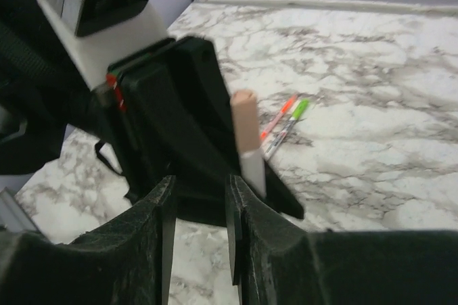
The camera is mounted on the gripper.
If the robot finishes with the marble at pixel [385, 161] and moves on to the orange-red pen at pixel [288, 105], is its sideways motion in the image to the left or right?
left
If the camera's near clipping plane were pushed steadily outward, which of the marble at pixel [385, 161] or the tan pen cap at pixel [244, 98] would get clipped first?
the tan pen cap
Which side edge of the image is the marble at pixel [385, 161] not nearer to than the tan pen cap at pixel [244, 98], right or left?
left
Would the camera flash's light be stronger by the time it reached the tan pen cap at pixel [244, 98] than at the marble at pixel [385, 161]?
yes
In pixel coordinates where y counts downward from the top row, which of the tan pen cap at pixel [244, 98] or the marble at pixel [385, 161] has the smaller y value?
the tan pen cap
